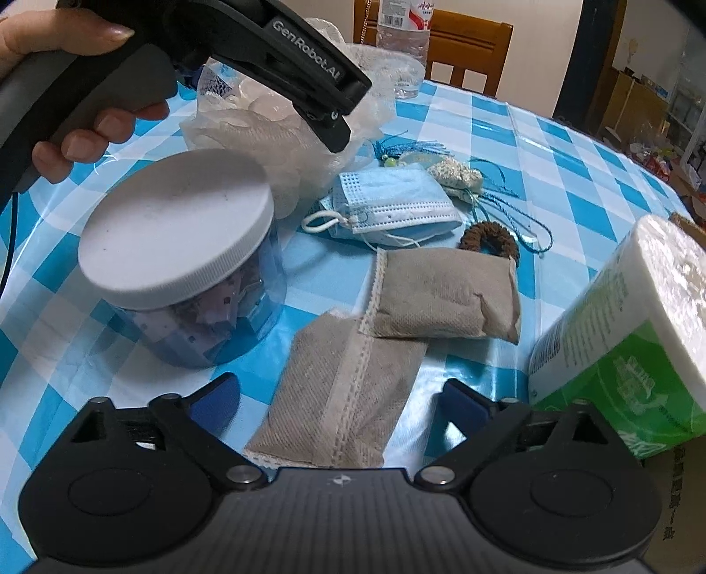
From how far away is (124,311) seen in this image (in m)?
0.12

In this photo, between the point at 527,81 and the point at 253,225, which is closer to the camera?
the point at 253,225

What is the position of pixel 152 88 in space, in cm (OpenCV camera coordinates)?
(-8.6, -9.7, 10.5)

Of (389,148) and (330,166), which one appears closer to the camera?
(330,166)

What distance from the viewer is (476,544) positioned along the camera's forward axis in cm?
3.8

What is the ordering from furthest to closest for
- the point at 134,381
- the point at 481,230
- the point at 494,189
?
the point at 494,189 > the point at 481,230 > the point at 134,381

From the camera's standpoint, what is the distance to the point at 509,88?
1442 mm

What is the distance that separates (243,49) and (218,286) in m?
0.10

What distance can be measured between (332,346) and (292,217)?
0.367ft

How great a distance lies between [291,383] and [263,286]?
0.159 feet

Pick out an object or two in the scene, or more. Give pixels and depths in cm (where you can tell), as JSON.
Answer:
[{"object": "folded face mask", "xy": [393, 208], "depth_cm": 19.5}, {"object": "counter", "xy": [574, 177], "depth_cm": 29.5}, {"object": "brown hair tie", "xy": [488, 241]}, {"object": "jar", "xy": [177, 247], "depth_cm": 11.5}, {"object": "paper roll", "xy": [627, 336]}]

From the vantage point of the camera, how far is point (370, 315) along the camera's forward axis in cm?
16.9

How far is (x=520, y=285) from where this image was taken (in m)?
0.20

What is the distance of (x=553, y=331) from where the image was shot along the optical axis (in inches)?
5.76

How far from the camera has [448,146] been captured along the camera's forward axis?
0.987 ft

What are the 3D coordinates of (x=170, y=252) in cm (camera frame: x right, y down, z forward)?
(-6.7, -2.0, 11.4)

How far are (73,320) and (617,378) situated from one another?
306mm

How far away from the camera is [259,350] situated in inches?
6.69
